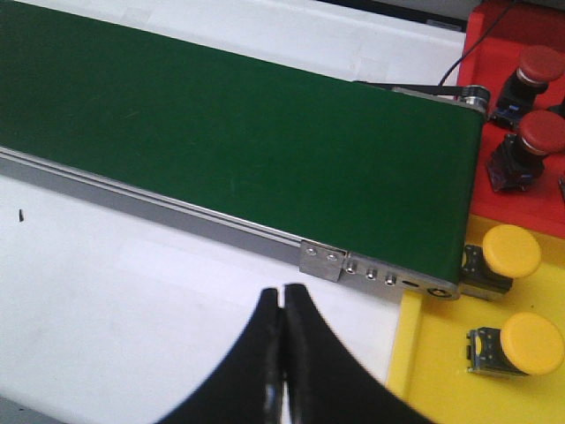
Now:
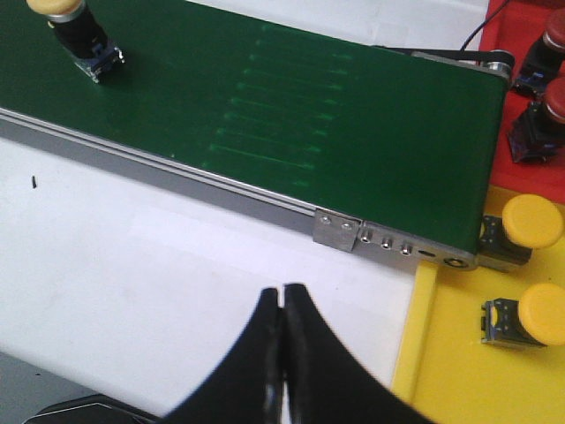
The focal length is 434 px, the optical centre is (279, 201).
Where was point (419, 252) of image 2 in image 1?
[403, 282]
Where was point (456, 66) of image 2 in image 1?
[435, 101]
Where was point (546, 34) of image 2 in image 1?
[520, 70]
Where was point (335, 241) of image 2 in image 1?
[321, 272]
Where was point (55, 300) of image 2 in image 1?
[40, 336]
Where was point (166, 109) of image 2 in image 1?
[154, 143]
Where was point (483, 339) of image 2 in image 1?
[469, 368]
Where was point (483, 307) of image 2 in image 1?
[468, 336]
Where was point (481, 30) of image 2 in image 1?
[458, 65]
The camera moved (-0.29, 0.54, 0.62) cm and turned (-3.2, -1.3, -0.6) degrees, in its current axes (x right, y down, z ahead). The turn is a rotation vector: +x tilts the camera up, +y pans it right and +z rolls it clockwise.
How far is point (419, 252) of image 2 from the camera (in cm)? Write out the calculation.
Same point in image 1: (403, 282)
Lens distortion: small
Without the rotation = (403, 282) rotated by (3.2, 1.3, 0.6) degrees = (412, 259)
Shift in x = 412 − 419 = -7 px, too small to triangulate
Depth by eye ≈ 30.4 cm
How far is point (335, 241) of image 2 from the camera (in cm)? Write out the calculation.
Same point in image 1: (321, 272)
Lens distortion: small
Without the rotation = (321, 272) rotated by (3.2, 1.3, 0.6) degrees = (330, 248)
Shift in y = 248 − 241 = 7 px, too small to triangulate
Depth by eye ≈ 34.9 cm
